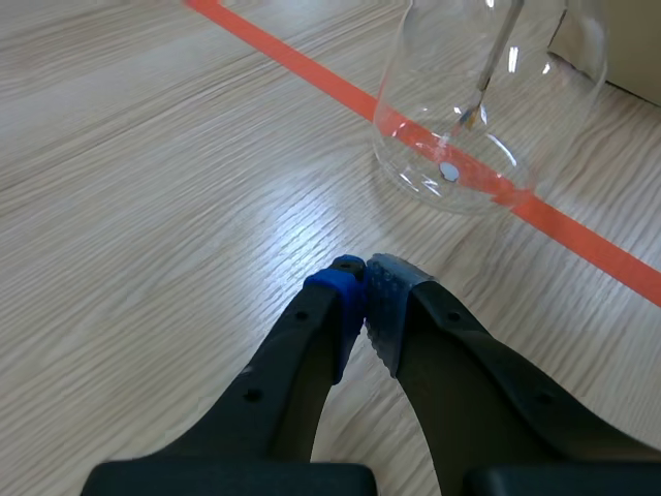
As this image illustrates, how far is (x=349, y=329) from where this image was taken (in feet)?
0.460

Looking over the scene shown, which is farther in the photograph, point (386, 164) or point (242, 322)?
point (386, 164)

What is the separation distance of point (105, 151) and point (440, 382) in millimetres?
208

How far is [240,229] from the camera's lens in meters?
0.193

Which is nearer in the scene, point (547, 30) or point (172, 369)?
point (172, 369)

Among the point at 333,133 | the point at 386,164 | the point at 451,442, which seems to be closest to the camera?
the point at 451,442

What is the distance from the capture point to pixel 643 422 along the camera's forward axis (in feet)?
0.502

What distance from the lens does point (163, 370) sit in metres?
0.153

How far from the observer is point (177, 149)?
22.1 centimetres

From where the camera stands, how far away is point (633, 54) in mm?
266

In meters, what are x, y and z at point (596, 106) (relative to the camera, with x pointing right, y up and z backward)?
(0.176, 0.100, -0.269)

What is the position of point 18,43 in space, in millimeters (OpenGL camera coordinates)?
(-212, 143, -270)

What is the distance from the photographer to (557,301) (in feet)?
0.593

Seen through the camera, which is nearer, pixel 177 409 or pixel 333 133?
pixel 177 409

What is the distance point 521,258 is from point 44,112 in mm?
274

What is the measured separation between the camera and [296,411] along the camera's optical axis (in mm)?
87

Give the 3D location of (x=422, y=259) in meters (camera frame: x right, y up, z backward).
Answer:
(0.042, -0.001, -0.189)

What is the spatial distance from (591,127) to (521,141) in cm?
8.5

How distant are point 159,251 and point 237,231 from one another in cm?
3.6

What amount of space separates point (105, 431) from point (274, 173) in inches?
5.43

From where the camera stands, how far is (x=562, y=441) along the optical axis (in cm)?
6.9

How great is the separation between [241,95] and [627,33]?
0.253m

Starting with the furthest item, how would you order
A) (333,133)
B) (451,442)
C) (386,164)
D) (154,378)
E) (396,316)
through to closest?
(333,133)
(386,164)
(154,378)
(396,316)
(451,442)
